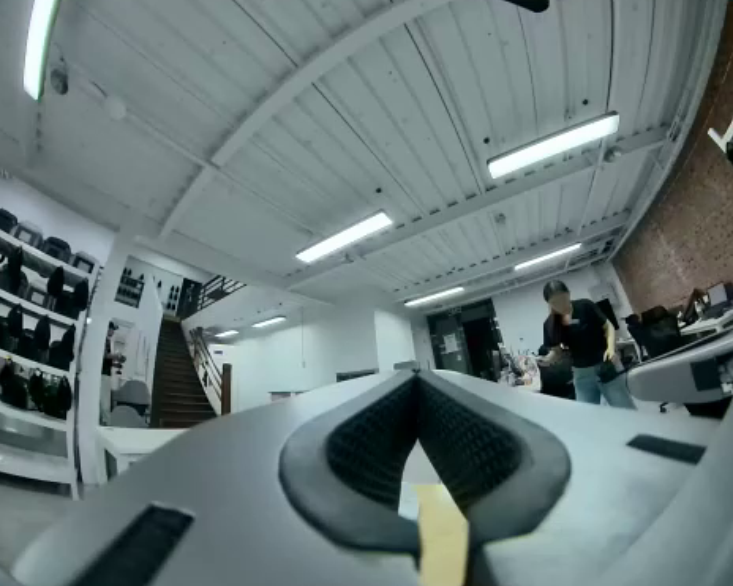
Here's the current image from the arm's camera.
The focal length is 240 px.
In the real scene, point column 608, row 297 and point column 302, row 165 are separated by 6.1 m, point to point.
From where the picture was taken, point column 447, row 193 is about 2.4 m away.
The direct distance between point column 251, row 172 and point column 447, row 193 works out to 2.0 m.
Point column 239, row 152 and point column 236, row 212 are 0.9 m apart.
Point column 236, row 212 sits 2.5 m from the camera.
